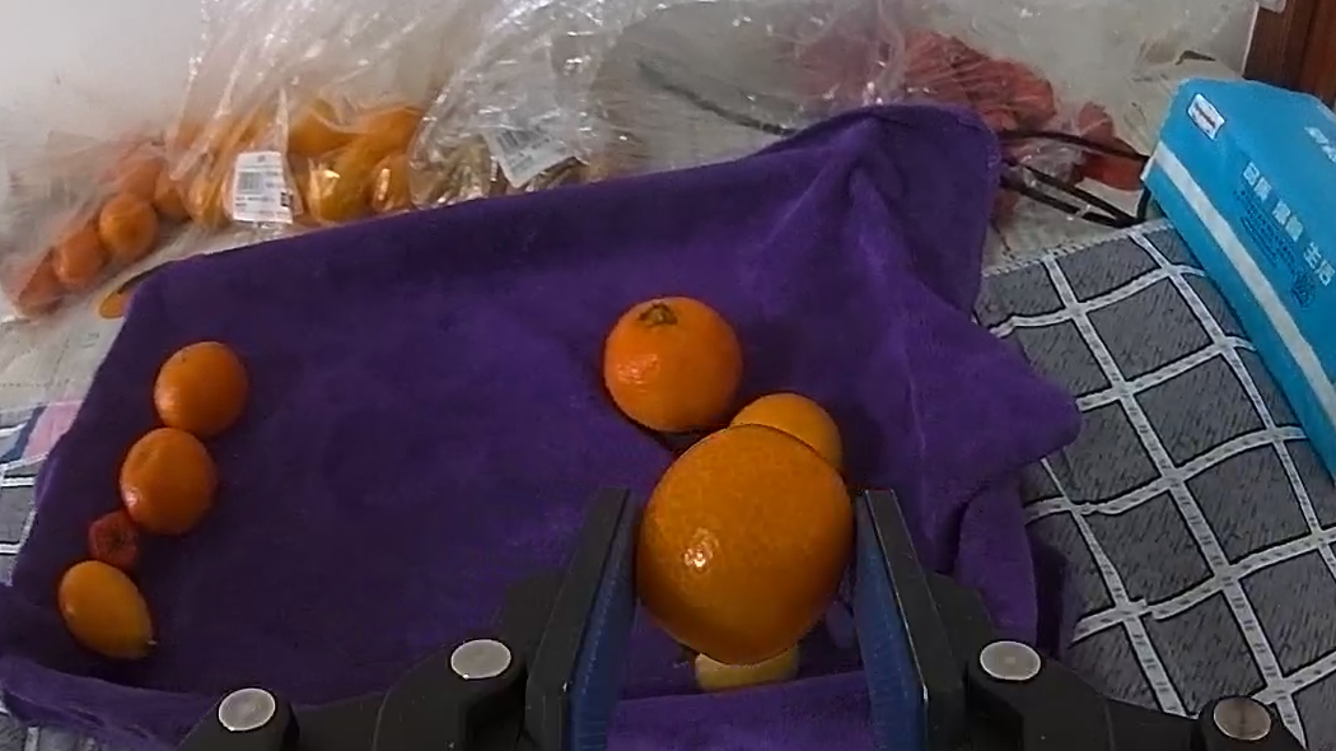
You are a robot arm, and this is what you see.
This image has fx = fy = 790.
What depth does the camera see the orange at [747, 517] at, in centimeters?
10.4 centimeters
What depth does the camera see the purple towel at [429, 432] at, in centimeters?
26.0 centimeters
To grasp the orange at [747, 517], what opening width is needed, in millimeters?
29 millimeters
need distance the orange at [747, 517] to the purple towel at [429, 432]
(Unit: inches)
7.6 inches
